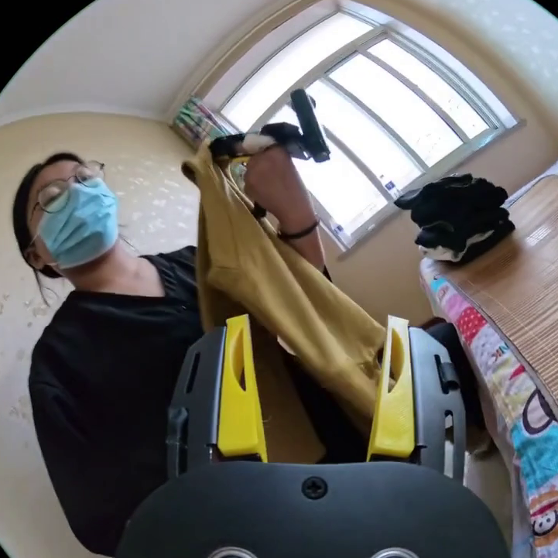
range to the surface at 358,147: 1.51 m
camera depth of the surface at 351,172: 1.58 m
depth to the surface at 409,162: 1.36 m
the surface at 316,196 distance from lens: 1.76 m
Euclidean the surface at 351,172–the surface at 413,172: 0.48 m
depth at the surface at 486,217: 0.50 m
the surface at 382,146 distance from viewpoint: 1.43 m
lens-to-surface at 413,172 distance: 1.36 m
